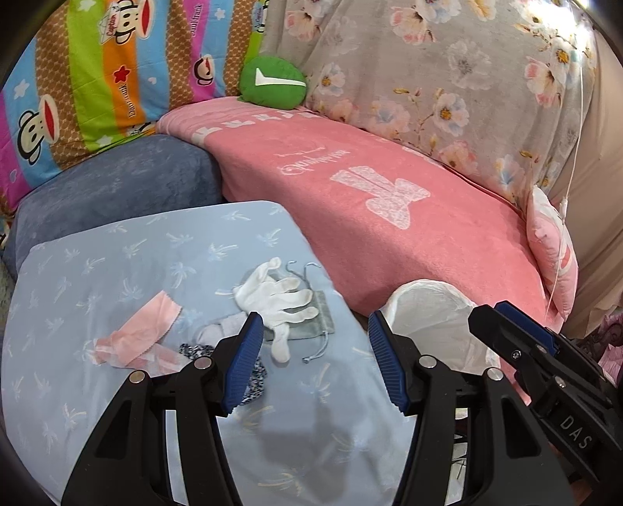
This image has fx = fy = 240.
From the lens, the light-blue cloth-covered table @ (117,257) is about 30.6 centimeters away.
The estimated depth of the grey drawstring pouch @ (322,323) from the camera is 31.1 centimeters.
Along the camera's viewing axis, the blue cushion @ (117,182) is 47.1 centimeters out.
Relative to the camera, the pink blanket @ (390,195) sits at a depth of 55.5 centimeters.
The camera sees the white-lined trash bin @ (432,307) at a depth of 43.3 centimeters.
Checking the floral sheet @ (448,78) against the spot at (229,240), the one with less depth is the spot at (229,240).
